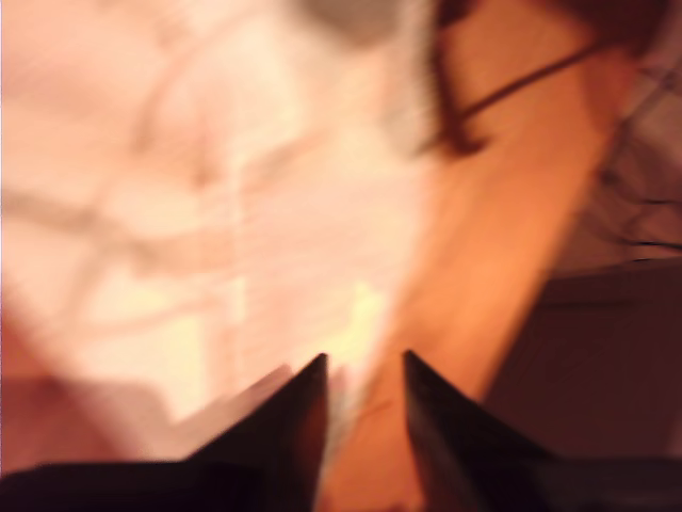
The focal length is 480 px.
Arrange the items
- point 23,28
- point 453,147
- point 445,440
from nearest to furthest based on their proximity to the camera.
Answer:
point 445,440 → point 23,28 → point 453,147

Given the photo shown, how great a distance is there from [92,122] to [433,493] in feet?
0.508

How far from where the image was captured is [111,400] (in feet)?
0.534

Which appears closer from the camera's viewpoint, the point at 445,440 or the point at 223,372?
the point at 445,440

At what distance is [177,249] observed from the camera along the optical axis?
170 millimetres

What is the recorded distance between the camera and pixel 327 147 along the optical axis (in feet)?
0.618

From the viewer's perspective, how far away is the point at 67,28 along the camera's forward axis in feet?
0.531

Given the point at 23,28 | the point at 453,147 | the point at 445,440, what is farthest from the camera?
the point at 453,147

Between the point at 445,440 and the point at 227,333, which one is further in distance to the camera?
the point at 227,333

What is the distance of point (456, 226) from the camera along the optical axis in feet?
0.671

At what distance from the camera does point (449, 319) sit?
202mm

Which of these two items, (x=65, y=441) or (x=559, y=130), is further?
(x=559, y=130)

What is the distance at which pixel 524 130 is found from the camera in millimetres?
217

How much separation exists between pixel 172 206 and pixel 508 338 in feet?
0.486

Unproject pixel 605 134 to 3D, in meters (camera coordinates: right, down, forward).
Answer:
(0.120, -0.062, 0.230)

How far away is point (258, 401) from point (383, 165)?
10.3 centimetres

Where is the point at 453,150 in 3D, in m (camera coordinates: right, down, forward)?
(0.043, -0.049, 0.205)

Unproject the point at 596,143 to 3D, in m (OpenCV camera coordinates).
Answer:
(0.114, -0.058, 0.228)

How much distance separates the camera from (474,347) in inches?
8.08

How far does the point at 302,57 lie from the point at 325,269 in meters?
0.082

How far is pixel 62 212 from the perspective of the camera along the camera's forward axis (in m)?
0.160

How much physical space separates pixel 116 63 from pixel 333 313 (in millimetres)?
116
